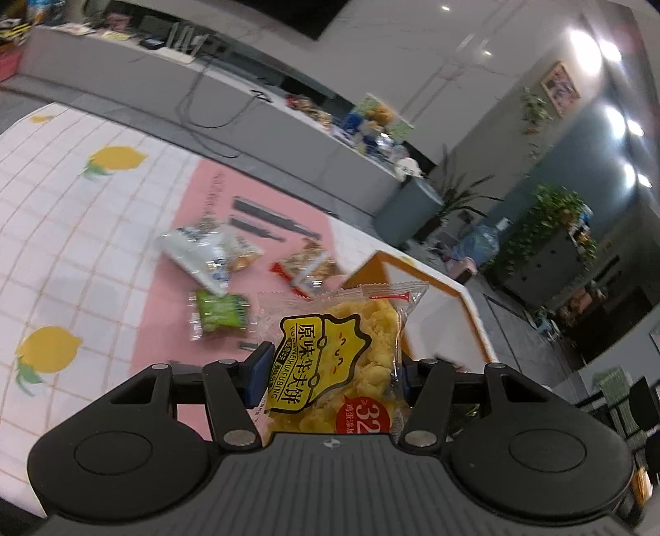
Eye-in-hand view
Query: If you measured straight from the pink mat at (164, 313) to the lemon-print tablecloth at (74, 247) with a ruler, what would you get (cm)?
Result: 14.4
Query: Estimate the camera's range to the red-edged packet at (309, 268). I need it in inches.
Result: 17.1
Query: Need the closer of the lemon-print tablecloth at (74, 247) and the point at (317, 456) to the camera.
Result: point at (317, 456)
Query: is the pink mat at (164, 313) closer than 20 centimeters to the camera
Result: No
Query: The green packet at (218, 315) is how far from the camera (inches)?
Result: 12.5
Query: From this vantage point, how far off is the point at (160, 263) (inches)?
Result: 13.3
